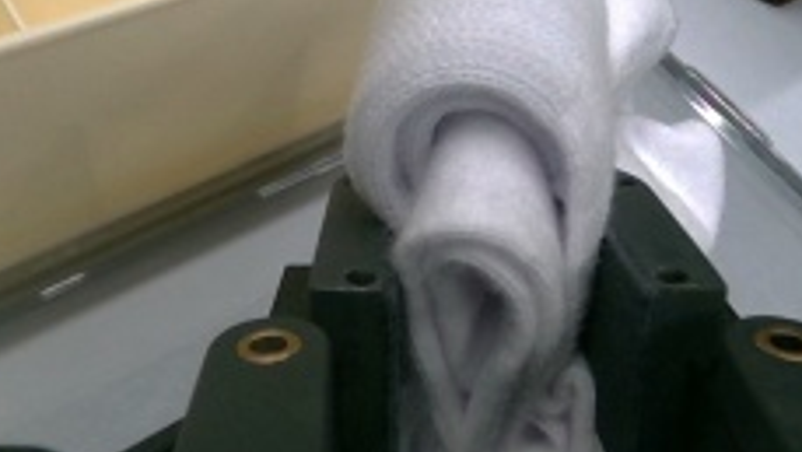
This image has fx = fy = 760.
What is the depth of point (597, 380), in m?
0.085
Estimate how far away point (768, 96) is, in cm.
28.3
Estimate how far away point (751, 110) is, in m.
0.278
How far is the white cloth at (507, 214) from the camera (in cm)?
8.7
